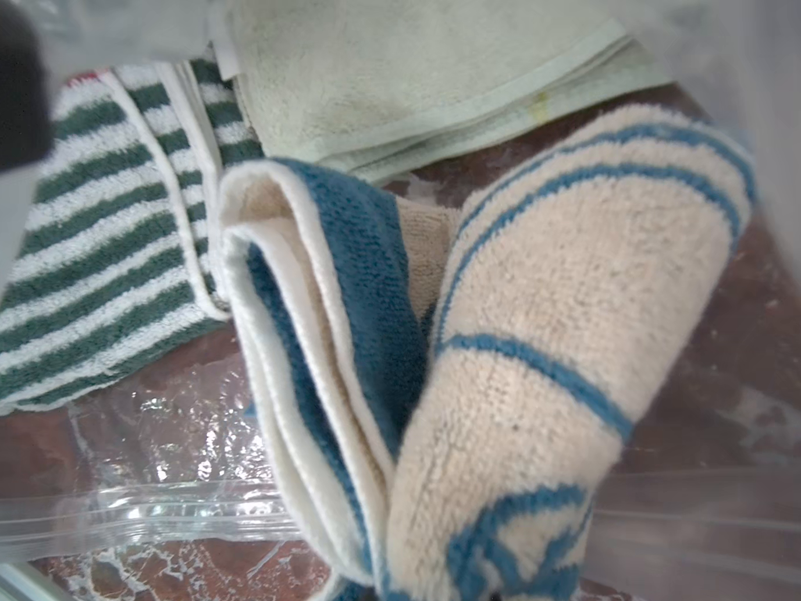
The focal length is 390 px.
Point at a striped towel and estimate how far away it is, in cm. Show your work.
Location: (92, 270)
Edge pixels: (88, 393), (185, 62)
Span in pixels = sqrt((185 - 88)**2 + (393 - 62)**2) = 345 px
Real span ~ 16.6 cm
Distance from the camera = focal length * real span / span in pixels = 390 * 16.6 / 345 = 18.8 cm
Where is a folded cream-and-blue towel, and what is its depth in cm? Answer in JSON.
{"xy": [522, 361], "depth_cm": 6.8}
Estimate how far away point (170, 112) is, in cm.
16.9
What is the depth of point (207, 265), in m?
0.18
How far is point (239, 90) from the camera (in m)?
0.16
